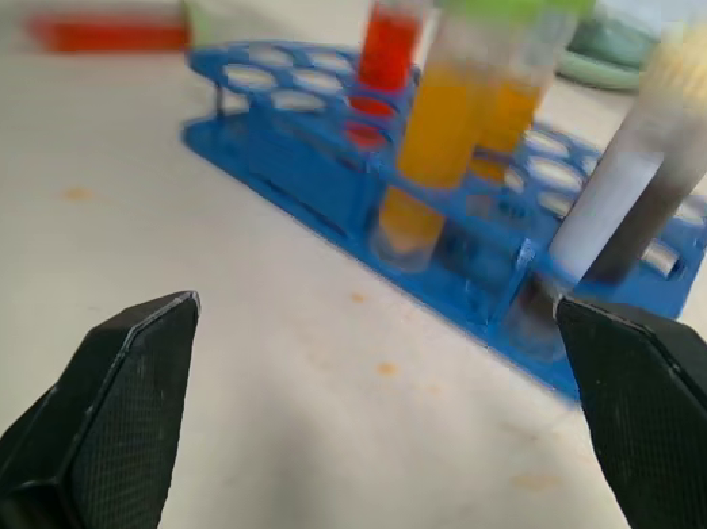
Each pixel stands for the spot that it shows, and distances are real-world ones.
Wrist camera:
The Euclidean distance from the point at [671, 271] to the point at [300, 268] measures 0.147 meters.
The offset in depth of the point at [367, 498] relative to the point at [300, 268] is -0.074 meters.
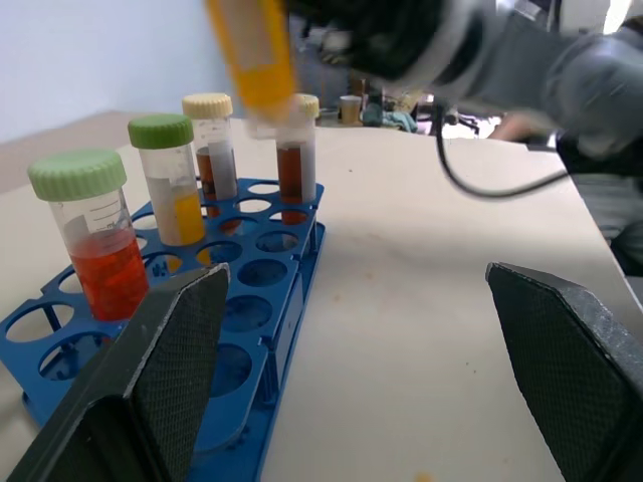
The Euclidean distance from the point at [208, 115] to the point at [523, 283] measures 0.239 meters.
